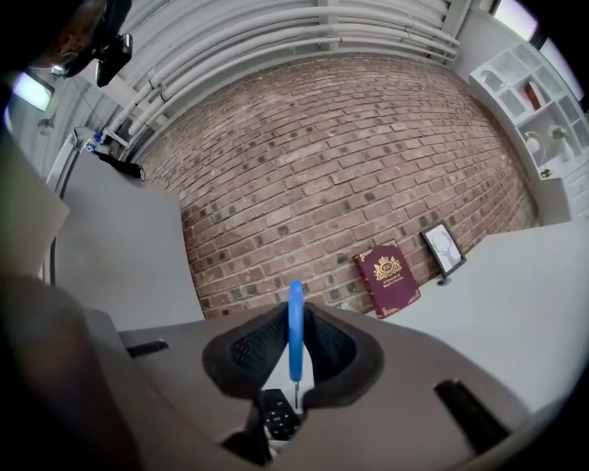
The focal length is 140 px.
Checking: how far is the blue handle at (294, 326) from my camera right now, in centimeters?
9.4 centimeters
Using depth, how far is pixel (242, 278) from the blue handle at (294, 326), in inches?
20.2 inches
